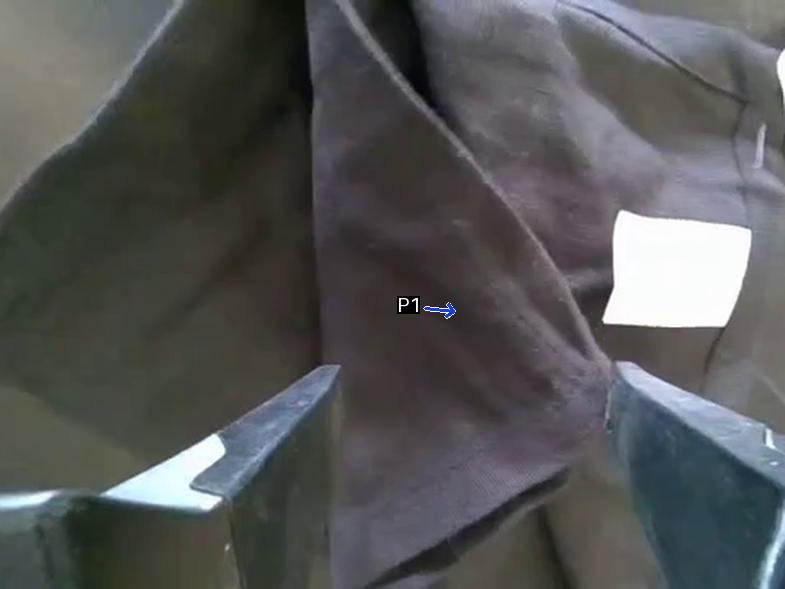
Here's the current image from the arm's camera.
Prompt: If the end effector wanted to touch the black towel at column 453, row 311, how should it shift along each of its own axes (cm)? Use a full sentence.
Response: Relative to the jaws and in their own frame, the black towel at column 453, row 311 is 0.5 centimetres left, 1.0 centimetres up and 1.7 centimetres forward.

